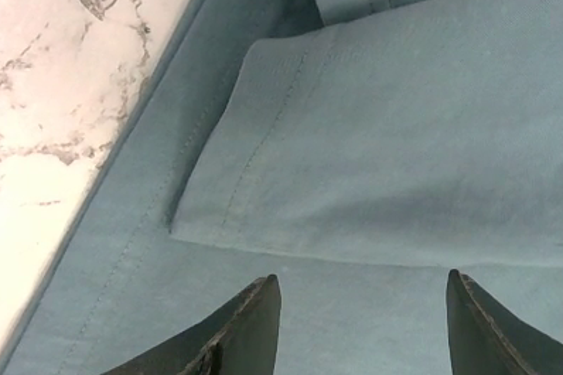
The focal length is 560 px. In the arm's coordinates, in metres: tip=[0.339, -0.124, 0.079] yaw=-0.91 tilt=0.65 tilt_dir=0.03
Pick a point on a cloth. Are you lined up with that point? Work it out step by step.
Cloth: at (381, 109)
Going straight down, the gripper lands at: (290, 215)
Offset right in the picture ≈ 0.033 m
Offset up in the picture ≈ 0.036 m
Picture right, in the arm's axes = (cos(yaw), sin(yaw)) = (cos(-0.91), sin(-0.91)) = (0.614, -0.790)
Picture up, in the arm's axes = (-sin(yaw), cos(yaw)) = (0.790, 0.614)
Move = offset right × picture right + offset up × picture up = 0.033 × (0.614, -0.790) + 0.036 × (0.790, 0.614) = (0.049, -0.004) m
Target = tip + move = (0.339, -0.124) + (0.049, -0.004) = (0.388, -0.128) m
Length of the move = √(0.049² + (-0.004)²) = 0.049 m
Lined up (within 0.02 m)? 0.049 ≥ 0.02, so no
